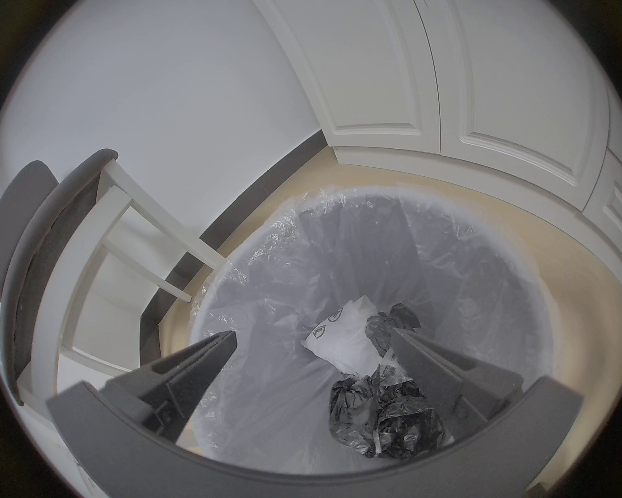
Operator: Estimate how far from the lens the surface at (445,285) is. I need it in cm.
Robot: Around 11.0 cm.
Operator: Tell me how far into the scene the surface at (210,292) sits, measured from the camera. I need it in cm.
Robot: Around 13.2 cm.
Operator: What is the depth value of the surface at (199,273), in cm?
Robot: Around 62.9 cm.
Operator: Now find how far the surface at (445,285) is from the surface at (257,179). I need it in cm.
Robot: Around 73.8 cm.
